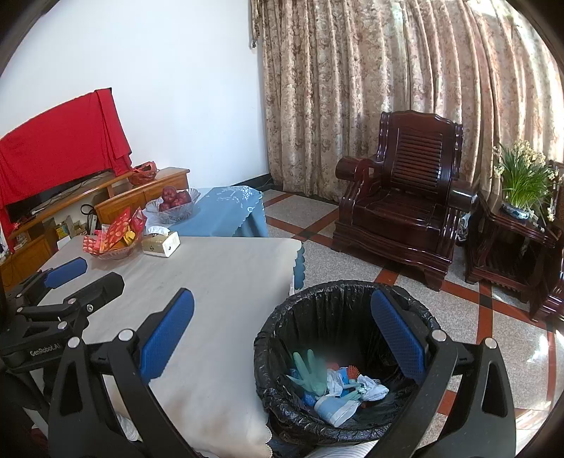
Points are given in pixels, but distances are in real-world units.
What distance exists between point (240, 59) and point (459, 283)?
9.931 ft

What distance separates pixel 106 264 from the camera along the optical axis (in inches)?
23.48

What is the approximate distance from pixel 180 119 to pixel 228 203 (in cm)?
141.4

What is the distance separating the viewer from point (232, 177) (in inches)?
97.32

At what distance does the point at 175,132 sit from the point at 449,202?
88.05 inches

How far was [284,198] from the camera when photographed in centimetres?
239.8

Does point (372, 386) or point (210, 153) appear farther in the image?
point (210, 153)

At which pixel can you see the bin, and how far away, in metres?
[338,307], 0.449 metres

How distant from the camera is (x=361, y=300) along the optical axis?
1.428 feet

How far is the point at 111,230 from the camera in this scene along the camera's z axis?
0.60 meters

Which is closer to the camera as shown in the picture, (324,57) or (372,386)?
(372,386)

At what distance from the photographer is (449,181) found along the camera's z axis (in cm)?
118.6

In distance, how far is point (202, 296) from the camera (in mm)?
478

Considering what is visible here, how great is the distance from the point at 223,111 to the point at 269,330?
7.767ft

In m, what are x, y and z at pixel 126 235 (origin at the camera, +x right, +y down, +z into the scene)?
(-0.559, 0.018, 0.623)

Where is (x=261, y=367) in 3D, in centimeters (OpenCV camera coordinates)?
(-3.3, 21.4, 28.8)

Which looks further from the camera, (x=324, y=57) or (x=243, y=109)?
(x=243, y=109)

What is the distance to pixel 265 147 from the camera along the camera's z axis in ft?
8.90
